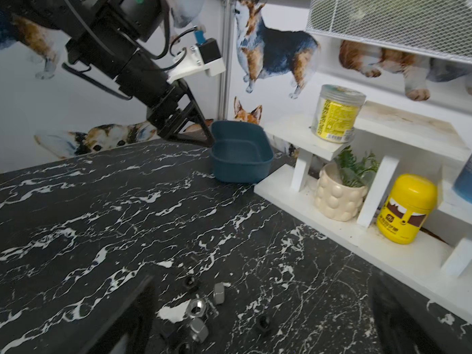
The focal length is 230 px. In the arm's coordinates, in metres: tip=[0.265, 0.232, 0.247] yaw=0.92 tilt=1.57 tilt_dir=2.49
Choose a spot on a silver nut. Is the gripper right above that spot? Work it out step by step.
Silver nut: at (198, 327)
Going straight down, the gripper lands: below the picture
Error right in the picture ≈ -0.050 m
Error up in the picture ≈ 0.092 m
Picture right, in the arm's axes = (cos(yaw), sin(yaw)) = (cos(0.92), sin(0.92)) = (0.606, 0.796)
Picture up, in the arm's axes = (-sin(yaw), cos(yaw)) = (-0.796, 0.606)
Move = error right * picture right + error up * picture up = -0.050 * (0.606, 0.796) + 0.092 * (-0.796, 0.606) = (-0.104, 0.016) m
New position = tip + move = (0.265, 0.232) + (-0.104, 0.016) = (0.161, 0.248) m
Distance to move = sqrt((-0.104)^2 + 0.016^2) = 0.105 m
Lined up (within 0.02 m)? 0.105 >= 0.02, so no
